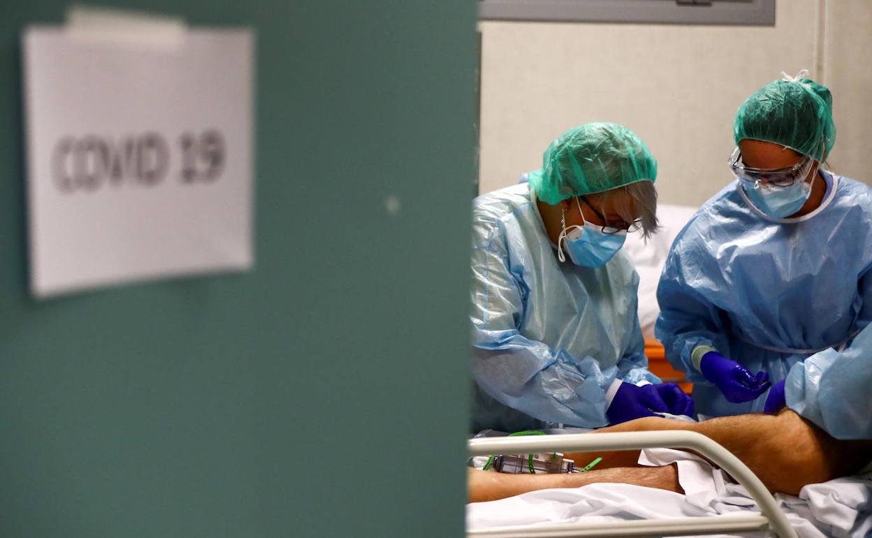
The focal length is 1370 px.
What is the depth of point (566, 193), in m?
2.914
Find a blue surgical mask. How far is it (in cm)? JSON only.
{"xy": [779, 198], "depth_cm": 284.8}
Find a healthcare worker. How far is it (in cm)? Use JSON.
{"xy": [565, 291], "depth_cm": 294.4}
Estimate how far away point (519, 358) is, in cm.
277.6
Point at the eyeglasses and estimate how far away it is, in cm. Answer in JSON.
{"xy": [770, 172], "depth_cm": 283.5}
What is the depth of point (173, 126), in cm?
147.5
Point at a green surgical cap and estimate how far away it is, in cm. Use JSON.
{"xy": [592, 162], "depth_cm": 288.6}
